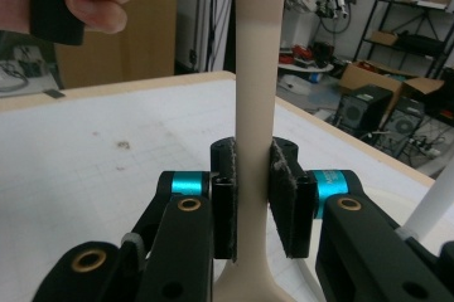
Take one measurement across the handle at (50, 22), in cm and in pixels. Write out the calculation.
Real span ≈ 2.3 cm
Opposite edges: (30, 22), (82, 22)
Apparent span = 82 − 30 = 52 px
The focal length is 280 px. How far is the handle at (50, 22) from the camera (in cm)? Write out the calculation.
Distance = focal length × real span ÷ apparent span = 280 × 2.3 ÷ 52 = 12.4 cm
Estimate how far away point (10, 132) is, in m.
0.387
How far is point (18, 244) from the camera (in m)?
0.245
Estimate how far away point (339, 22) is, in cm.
311.7
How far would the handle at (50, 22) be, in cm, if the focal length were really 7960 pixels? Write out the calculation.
Distance = focal length × real span ÷ apparent span = 7960 × 2.3 ÷ 52 = 352.1 cm
